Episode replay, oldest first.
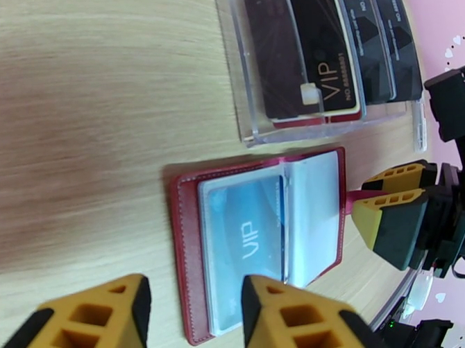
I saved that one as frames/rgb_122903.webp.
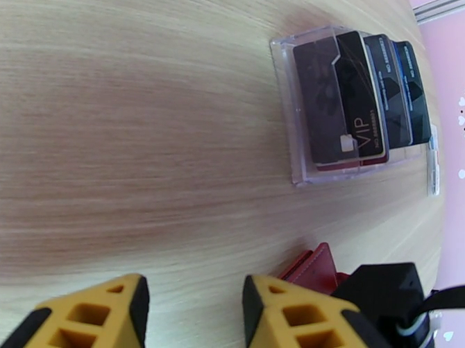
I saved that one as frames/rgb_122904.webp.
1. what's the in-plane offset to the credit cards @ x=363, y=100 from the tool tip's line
Translate 11.1 centimetres to the right and 3.3 centimetres up.
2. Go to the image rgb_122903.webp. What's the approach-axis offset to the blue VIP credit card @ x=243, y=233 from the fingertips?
5.4 centimetres along the approach axis.
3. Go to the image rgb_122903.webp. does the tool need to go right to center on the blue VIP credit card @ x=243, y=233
Yes.
